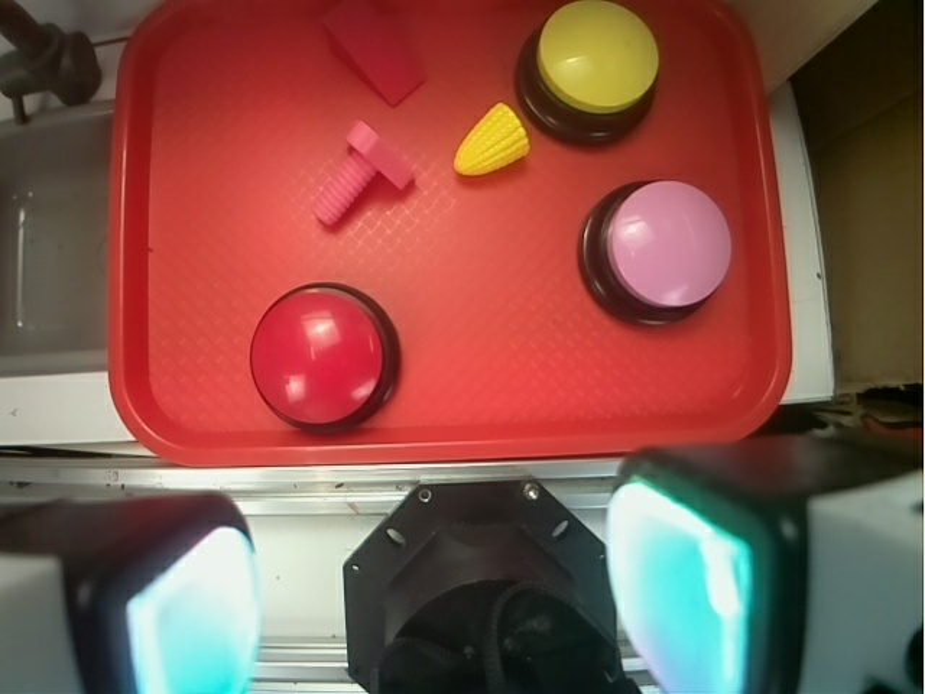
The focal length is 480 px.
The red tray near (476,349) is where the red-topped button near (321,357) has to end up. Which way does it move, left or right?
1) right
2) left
1

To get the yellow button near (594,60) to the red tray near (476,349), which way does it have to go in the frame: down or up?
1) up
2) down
2

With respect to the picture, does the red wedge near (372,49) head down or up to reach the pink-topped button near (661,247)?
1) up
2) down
2

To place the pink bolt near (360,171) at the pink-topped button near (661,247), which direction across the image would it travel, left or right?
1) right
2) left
1

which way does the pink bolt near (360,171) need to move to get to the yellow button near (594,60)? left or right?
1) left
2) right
2

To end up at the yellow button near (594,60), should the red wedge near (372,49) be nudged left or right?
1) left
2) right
2

